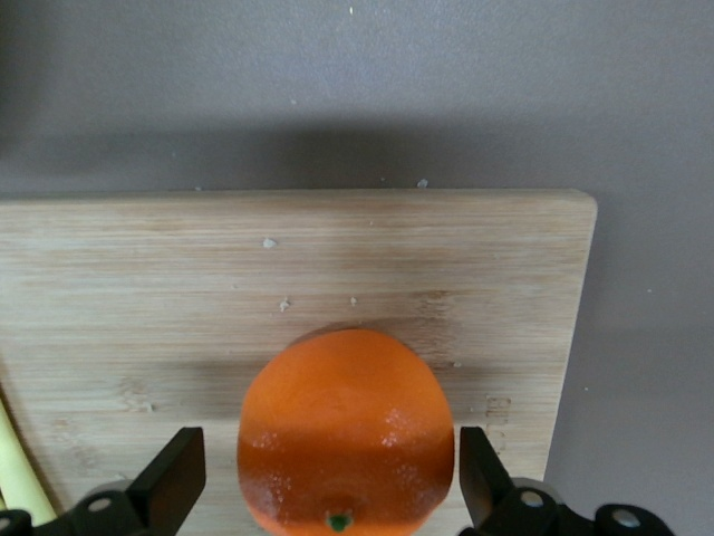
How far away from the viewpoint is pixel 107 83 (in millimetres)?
147

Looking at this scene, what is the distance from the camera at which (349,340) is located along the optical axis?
151 mm

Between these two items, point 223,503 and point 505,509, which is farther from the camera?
point 223,503

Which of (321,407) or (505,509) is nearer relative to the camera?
(505,509)

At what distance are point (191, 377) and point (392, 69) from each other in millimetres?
140

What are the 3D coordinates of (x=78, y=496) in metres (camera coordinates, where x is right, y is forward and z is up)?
(-0.133, 0.202, -0.105)

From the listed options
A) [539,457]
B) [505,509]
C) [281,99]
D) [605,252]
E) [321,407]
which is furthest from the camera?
[539,457]

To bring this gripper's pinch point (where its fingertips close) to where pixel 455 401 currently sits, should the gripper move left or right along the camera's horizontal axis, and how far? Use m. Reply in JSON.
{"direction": "right", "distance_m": 0.050}

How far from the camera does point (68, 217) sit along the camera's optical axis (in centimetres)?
15.0

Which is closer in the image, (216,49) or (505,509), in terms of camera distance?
(505,509)

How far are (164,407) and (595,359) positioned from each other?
0.187 metres

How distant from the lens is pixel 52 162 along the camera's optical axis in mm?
157

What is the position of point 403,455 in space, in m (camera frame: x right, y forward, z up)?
(0.012, 0.125, -0.053)

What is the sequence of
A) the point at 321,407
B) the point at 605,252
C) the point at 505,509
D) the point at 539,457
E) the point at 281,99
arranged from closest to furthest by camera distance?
the point at 505,509, the point at 321,407, the point at 281,99, the point at 605,252, the point at 539,457

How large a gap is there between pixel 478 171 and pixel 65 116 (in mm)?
148

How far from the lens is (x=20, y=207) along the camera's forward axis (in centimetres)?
14.9

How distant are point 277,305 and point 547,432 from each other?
0.422ft

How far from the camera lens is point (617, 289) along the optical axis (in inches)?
6.92

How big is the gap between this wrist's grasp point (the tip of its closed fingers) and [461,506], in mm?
86

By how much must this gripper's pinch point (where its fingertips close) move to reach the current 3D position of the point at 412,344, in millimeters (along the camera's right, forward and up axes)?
(31, 5, 34)

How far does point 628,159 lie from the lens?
0.512 ft

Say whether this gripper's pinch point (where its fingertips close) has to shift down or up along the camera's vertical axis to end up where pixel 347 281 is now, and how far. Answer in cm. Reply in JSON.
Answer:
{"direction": "up", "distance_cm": 5.9}

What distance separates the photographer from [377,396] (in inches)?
5.02

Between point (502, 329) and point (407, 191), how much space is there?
0.212ft

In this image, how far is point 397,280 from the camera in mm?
159

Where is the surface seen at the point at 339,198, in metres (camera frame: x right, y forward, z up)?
(-0.007, 0.150, 0.026)

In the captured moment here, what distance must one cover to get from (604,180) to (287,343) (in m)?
0.134
